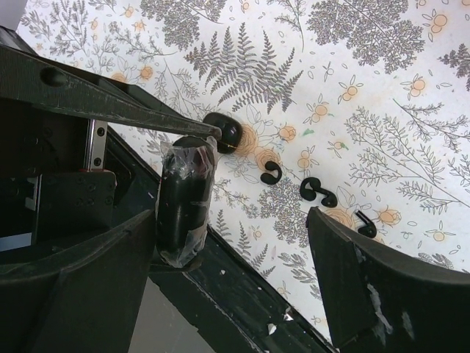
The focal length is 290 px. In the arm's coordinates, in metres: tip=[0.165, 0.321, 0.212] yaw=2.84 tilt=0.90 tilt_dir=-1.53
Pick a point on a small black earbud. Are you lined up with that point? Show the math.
Small black earbud: at (272, 165)
Spot straight below the gripper: (302, 190)
Error right in the picture ≈ -0.036 m
Error up in the picture ≈ 0.028 m
Picture right, in the arm's axes = (cos(yaw), sin(yaw)) = (cos(2.84), sin(2.84)) = (-0.955, 0.297)
Picture up, in the arm's axes = (-sin(yaw), cos(yaw)) = (-0.297, -0.955)
Move = error right · picture right + error up · picture up = -0.036 · (-0.955, 0.297) + 0.028 · (-0.297, -0.955) = (0.026, -0.037) m
New position = tip + move = (0.165, 0.321) + (0.026, -0.037) = (0.191, 0.284) m
Distance to move = √(0.026² + (-0.037)²) = 0.045 m
Lined up (within 0.02 m)? 0.045 ≥ 0.02, so no
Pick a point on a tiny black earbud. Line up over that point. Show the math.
Tiny black earbud: at (330, 200)
Spot straight below the gripper: (302, 190)
Error right in the picture ≈ 0.031 m
Error up in the picture ≈ -0.009 m
Picture right, in the arm's axes = (cos(yaw), sin(yaw)) = (cos(2.84), sin(2.84)) = (-0.955, 0.297)
Picture up, in the arm's axes = (-sin(yaw), cos(yaw)) = (-0.297, -0.955)
Move = error right · picture right + error up · picture up = 0.031 · (-0.955, 0.297) + (-0.009) · (-0.297, -0.955) = (-0.027, 0.018) m
New position = tip + move = (0.165, 0.321) + (-0.027, 0.018) = (0.138, 0.339) m
Distance to move = √((-0.027)² + 0.018²) = 0.032 m
Already lined up (within 0.02 m)? 0.032 ≥ 0.02, so no
